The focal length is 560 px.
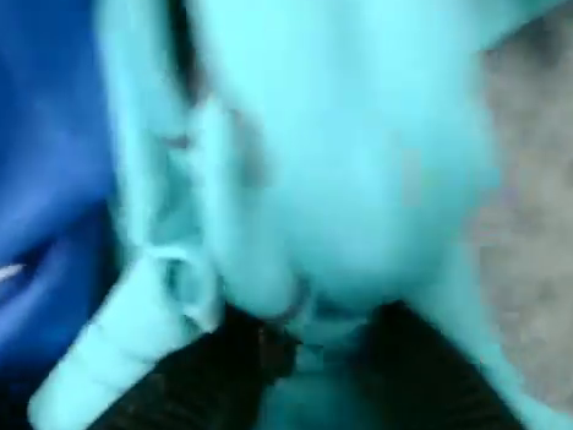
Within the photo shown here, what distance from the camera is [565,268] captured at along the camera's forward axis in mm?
118

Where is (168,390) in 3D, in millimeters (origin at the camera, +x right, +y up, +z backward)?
(-21, -30, -98)

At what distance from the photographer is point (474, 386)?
0.094 metres

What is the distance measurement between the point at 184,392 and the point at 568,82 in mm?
90

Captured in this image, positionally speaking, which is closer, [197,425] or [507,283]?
[197,425]

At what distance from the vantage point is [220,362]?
0.106 m

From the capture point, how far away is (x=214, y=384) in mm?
100

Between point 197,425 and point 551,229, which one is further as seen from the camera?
point 551,229

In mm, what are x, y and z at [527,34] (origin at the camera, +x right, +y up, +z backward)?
(45, 34, -104)

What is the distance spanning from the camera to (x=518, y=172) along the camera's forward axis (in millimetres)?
111

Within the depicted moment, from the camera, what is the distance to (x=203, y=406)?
0.310ft

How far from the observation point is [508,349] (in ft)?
0.414

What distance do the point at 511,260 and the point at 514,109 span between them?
0.105ft

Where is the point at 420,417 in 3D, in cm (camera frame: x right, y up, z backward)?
(2.1, -3.2, -8.7)

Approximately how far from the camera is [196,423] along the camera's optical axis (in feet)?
0.297

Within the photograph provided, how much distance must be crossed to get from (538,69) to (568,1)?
0.013m

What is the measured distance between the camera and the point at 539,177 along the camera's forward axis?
11.1 centimetres

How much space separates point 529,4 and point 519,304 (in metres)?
0.062

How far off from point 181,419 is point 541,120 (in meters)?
0.085

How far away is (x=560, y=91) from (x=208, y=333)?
83mm
